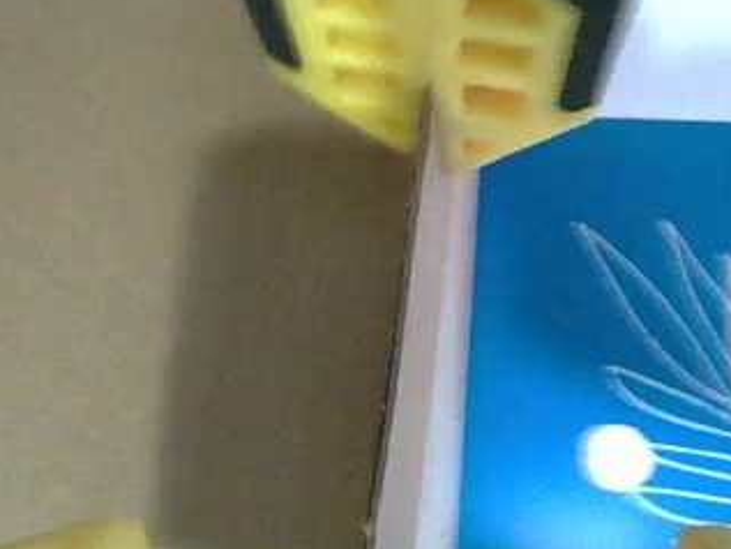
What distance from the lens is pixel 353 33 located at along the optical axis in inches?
4.95

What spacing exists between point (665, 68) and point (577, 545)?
27.1 cm

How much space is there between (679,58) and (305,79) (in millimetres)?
421

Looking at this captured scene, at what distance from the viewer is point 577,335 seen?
505 millimetres

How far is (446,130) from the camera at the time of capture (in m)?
0.144

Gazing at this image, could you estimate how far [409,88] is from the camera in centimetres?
13.5

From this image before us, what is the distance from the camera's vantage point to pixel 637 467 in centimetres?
49.3

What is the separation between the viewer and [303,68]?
135 millimetres

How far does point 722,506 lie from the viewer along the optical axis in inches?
18.97

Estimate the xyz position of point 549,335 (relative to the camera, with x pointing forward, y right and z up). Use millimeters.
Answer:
(509, 104, -34)

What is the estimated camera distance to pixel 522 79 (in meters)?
0.125

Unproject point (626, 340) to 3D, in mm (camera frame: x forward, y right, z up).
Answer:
(499, 145, -36)

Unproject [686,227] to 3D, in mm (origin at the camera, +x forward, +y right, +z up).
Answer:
(496, 178, 26)

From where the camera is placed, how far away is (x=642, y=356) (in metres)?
0.497
